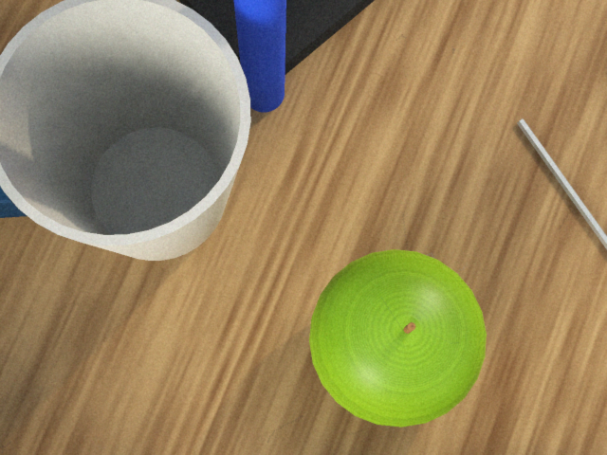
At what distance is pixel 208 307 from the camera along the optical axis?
37.1cm

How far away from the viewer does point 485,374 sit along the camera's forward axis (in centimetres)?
36.9

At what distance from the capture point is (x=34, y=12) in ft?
1.29

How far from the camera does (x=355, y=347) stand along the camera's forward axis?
317 mm

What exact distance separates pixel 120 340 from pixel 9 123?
0.340 ft

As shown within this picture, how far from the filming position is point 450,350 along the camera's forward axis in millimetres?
317

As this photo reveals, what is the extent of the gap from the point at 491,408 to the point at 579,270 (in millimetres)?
63

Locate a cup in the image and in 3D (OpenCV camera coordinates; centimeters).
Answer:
[122,124], at (-6.8, -3.9, 37.1)

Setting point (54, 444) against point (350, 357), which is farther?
point (54, 444)

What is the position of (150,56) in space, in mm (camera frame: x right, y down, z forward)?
(-51, -57, 326)

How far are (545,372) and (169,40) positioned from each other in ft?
0.61

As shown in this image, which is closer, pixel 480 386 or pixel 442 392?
pixel 442 392

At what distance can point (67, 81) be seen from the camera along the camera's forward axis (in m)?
0.32

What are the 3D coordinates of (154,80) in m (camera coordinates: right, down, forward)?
(-0.052, -0.051, 0.342)

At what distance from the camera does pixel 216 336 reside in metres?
0.37

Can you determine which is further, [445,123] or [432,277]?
[445,123]

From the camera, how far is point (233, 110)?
304 mm

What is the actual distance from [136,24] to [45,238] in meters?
0.11
